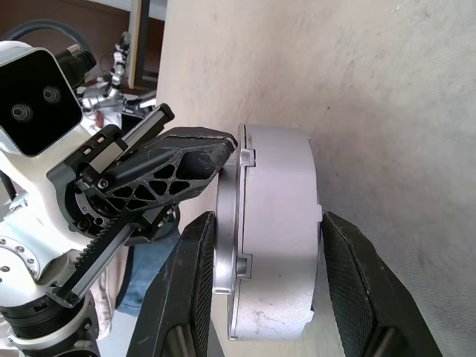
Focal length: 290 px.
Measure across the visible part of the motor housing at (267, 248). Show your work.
Actual size: about 7.3 cm
Endpoints: (264, 340), (273, 127)
Size in pixels = sqrt((273 - 264)^2 + (340 - 127)^2) = 213 px
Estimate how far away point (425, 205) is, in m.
0.09
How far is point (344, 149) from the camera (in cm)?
12.6
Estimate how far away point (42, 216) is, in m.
0.14
